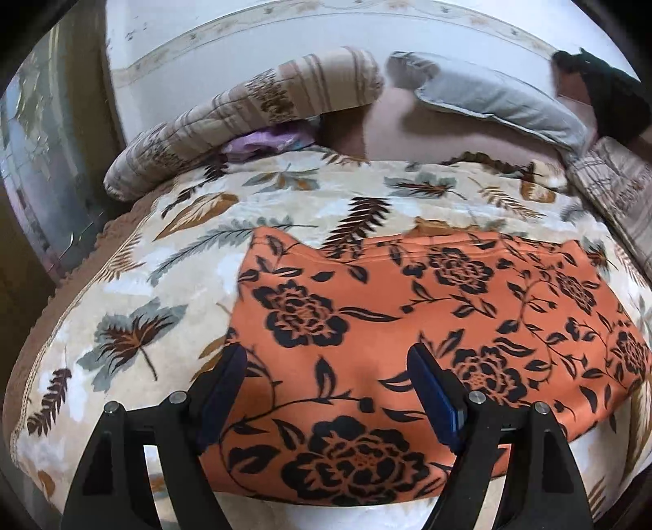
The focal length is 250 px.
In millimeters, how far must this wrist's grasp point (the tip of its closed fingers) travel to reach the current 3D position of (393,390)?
61

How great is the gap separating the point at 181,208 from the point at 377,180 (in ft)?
1.311

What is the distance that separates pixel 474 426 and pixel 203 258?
1.099 ft

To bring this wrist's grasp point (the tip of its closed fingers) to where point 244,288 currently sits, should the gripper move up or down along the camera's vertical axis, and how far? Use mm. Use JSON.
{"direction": "up", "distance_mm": 28}

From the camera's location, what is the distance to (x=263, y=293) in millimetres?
204

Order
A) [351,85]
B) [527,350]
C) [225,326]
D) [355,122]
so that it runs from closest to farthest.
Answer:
[527,350] → [225,326] → [351,85] → [355,122]

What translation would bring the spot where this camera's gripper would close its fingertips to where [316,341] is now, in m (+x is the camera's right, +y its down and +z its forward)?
(-0.006, 0.011, 0.050)

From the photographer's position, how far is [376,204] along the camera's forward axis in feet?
1.233

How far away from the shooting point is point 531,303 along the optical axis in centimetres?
18.7

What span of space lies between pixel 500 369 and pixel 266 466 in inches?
6.78

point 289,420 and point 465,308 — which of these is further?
point 465,308

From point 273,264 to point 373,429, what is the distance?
164 mm

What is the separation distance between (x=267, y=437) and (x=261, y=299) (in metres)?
0.107

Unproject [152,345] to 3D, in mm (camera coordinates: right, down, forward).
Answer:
(-172, 65, 200)

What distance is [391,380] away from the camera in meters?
0.154

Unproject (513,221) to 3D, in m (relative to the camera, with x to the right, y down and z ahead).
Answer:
(0.325, -0.101, 0.333)

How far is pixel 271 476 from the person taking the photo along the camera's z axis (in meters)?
0.101

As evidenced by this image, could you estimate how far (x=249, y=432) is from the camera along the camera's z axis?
0.393 ft

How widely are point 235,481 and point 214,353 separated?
12.4cm

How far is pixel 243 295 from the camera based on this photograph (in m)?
0.199

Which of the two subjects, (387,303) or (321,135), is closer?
(387,303)

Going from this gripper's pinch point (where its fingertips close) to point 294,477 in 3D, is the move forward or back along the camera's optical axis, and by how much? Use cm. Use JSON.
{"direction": "back", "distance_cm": 2.8}

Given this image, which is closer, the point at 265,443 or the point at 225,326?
the point at 265,443

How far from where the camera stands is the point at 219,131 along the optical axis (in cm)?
42.5

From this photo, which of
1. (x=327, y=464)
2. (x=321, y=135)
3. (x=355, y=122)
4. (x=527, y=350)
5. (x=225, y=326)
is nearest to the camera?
(x=327, y=464)

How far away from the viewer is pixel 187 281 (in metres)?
0.276

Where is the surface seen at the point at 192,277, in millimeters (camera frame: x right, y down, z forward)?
(-165, -4, 281)
